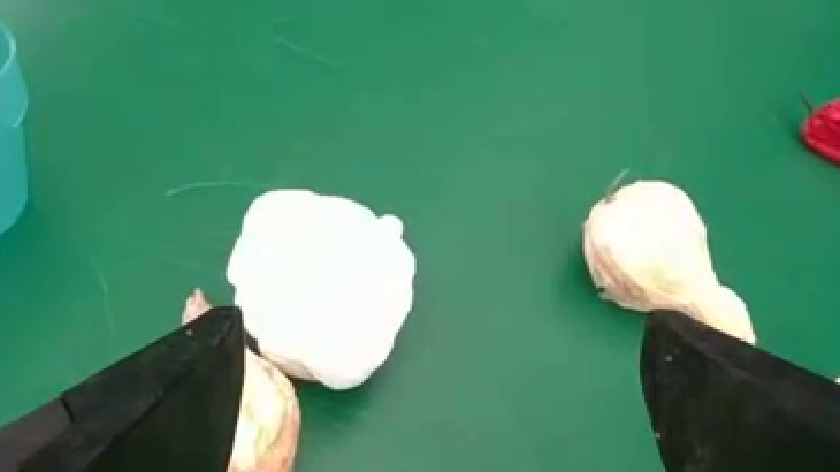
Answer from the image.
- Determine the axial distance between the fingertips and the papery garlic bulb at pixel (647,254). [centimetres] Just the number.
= 13.4
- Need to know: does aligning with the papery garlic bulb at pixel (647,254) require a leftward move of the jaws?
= no
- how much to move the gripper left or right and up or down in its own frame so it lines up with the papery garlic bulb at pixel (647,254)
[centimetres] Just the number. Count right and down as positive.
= 8.8, 4.2
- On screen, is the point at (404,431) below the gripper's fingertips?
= yes
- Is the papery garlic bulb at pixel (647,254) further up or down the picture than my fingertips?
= up
